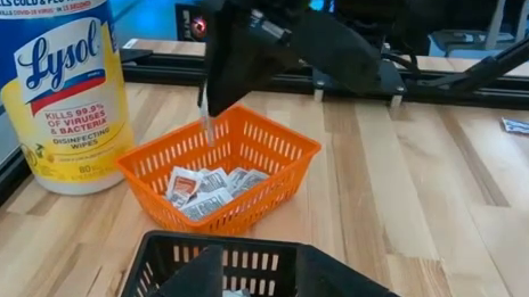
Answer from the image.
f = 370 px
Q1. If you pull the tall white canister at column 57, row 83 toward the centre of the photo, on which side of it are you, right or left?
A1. right

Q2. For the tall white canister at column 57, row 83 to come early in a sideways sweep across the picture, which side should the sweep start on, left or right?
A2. left

